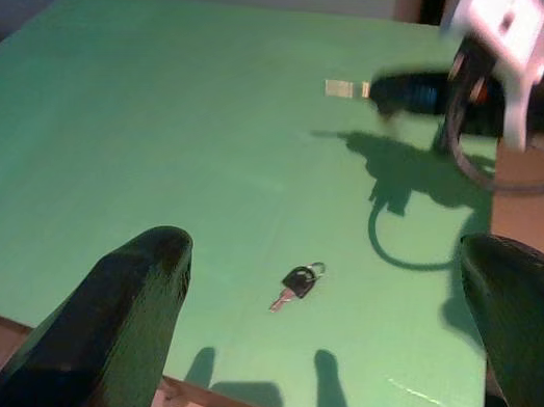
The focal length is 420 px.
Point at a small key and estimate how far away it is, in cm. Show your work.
Position in the image: (300, 280)
Edges: (273, 311), (315, 263)
Size in pixels = √((315 − 273)² + (311 − 263)²) = 64 px
Physical size ≈ 5.0 cm
Distance = focal length × physical size ÷ size in pixels = 420 × 5.0 ÷ 64 = 32.8 cm
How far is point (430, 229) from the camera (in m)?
0.341
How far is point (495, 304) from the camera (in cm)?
8.6
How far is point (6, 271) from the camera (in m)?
0.339
